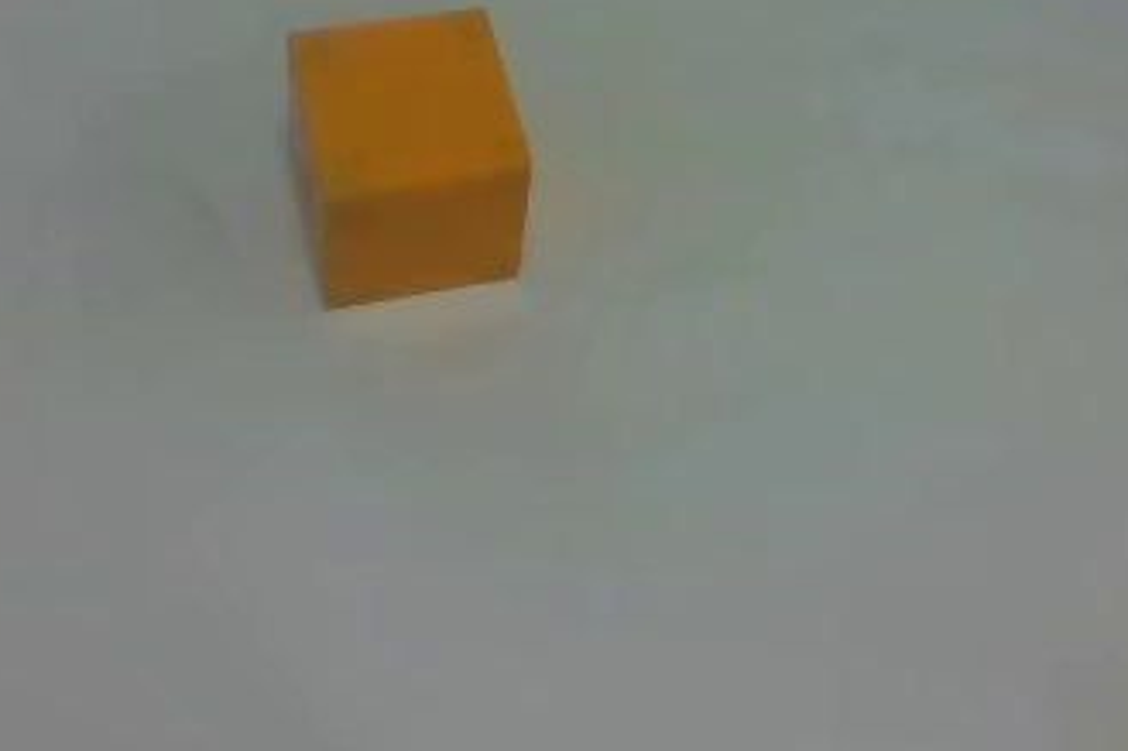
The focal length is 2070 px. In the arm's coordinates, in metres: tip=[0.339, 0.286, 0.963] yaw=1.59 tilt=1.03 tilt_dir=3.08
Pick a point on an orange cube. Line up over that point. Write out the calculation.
Orange cube: at (406, 159)
Spot straight below the gripper: below the picture
Error right in the picture ≈ -0.009 m
Error up in the picture ≈ 0.174 m
Picture right, in the arm's axes = (cos(yaw), sin(yaw)) = (cos(1.59), sin(1.59)) = (-0.019, 1.000)
Picture up, in the arm's axes = (-sin(yaw), cos(yaw)) = (-1.000, -0.019)
Move = error right × picture right + error up × picture up = -0.009 × (-0.019, 1.000) + 0.174 × (-1.000, -0.019) = (-0.174, -0.012) m
New position = tip + move = (0.339, 0.286) + (-0.174, -0.012) = (0.165, 0.274) m
Distance to move = √((-0.174)² + (-0.012)²) = 0.174 m
Lined up to begin with (within 0.02 m)? 0.174 ≥ 0.02, so no
